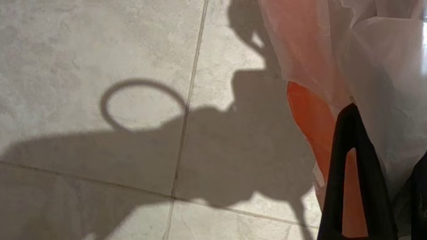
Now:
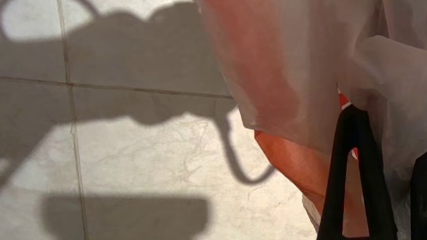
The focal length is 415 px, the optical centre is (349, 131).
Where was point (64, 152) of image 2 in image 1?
out of view
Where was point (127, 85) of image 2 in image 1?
[219, 204]
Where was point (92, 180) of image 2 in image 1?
out of view
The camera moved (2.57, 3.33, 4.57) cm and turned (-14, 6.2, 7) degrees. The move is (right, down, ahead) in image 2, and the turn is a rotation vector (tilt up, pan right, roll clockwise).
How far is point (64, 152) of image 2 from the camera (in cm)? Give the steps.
Same point in image 1: out of view, so can't triangulate
Depth ~ 40.2 cm
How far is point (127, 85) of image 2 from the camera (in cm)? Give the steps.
Same point in image 1: (219, 204)
Lens distortion: small
With the camera's turn undone = (219, 204) rotated by (14, -6.2, -7) degrees = (175, 121)
Disparity in x = 175 - 127 = 48 px
Pixels from centre = 175 - 349 = -174 px
Depth = (focal length * move right - pixels from centre * move ahead) / disparity = (415 * 2.57 - (-174) * 4.57) / 48 = (1066.55 - (-795.18)) / 48 = 1861.73 / 48 = 38.8 cm
